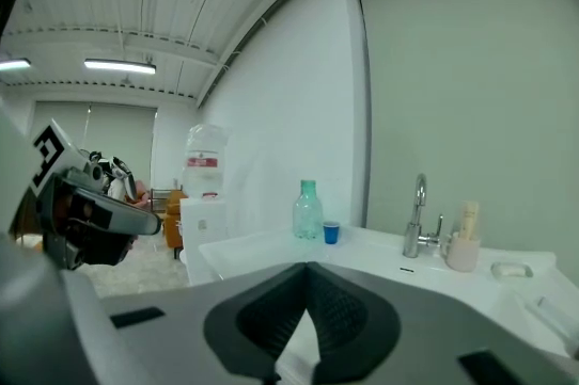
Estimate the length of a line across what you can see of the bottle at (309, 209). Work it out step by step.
True size ≈ 11.8 cm
Edges: (293, 209), (322, 209)
Apparent size = 322 - 293 = 29 px
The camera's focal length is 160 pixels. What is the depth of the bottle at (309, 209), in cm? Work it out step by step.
Distance from the camera = focal length · true size / apparent size = 160 · 11.8 / 29 = 65.1 cm
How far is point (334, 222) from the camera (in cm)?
63.1
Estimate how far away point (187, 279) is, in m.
1.24
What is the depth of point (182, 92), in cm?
304.4
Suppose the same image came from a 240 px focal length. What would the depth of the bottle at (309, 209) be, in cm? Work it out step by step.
Distance from the camera = focal length · true size / apparent size = 240 · 11.8 / 29 = 97.7 cm
